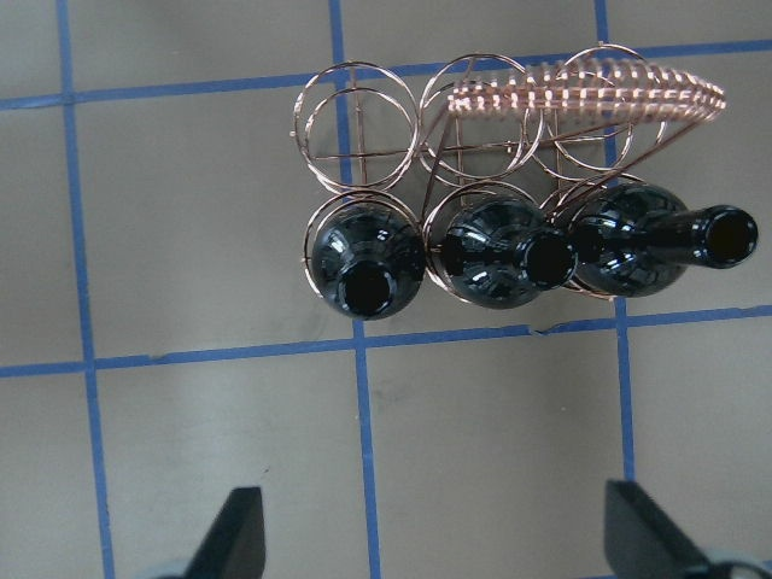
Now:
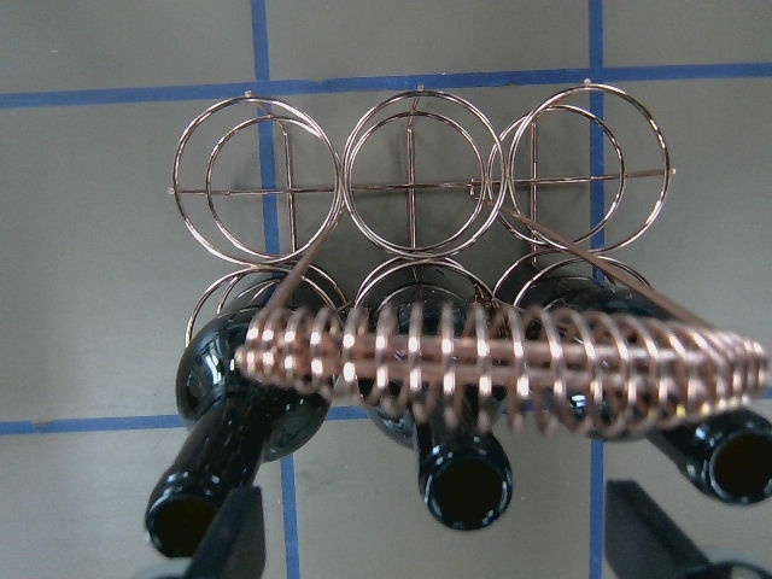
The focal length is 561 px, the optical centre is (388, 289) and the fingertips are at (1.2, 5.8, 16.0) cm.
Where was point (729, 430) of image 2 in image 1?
[713, 216]
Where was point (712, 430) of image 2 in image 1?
[702, 220]
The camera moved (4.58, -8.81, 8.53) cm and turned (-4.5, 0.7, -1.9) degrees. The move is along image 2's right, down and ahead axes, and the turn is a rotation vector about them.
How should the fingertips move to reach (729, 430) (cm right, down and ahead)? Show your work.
In image 1: (713, 216)
Lens distortion: small
Without the rotation = (713, 216) rotated by (4.5, -0.7, 1.9) degrees = (711, 182)
Disparity in y = 182 - 430 = -248 px
Pixels from centre = 182 - 289 = -107 px
Depth = (focal length · move down - pixels from centre · move ahead) / disparity = (561 · (-8.81) - (-107) · 8.53) / (-248) = (-4942.41 - (-912.71)) / (-248) = -4029.7 / (-248) = 16.2 cm
Right of the camera = (x - centre x) · depth / focal length = (729 - 388) · 16.2 / 561 = 9.8 cm
Down from the camera = (y - centre y) · depth / focal length = (430 - 289) · 16.2 / 561 = 4.1 cm
From the fingertips = (right, down, depth) - fingertips = (9.8, 4.1, 16.2) - (1.2, 5.8, 16.0) = (8.6, -1.7, 0.2) cm
Is that point where the fingertips would close? no
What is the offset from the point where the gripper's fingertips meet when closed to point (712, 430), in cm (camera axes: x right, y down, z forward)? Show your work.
In image 1: (702, 220)
Lens distortion: small
Without the rotation = (702, 220) rotated by (4.5, -0.7, 1.9) degrees = (700, 186)
Disparity in y = 186 - 430 = -244 px
Pixels from centre = 186 - 289 = -103 px
Depth = (focal length · move down - pixels from centre · move ahead) / disparity = (561 · (-8.81) - (-103) · 8.53) / (-244) = (-4942.41 - (-878.59)) / (-244) = -4063.82 / (-244) = 16.7 cm
Right of the camera = (x - centre x) · depth / focal length = (712 - 388) · 16.7 / 561 = 9.6 cm
Down from the camera = (y - centre y) · depth / focal length = (430 - 289) · 16.7 / 561 = 4.2 cm
From the fingertips = (right, down, depth) - fingertips = (9.6, 4.2, 16.7) - (1.2, 5.8, 16.0) = (8.4, -1.6, 0.7) cm
Is that point where the fingertips would close? no
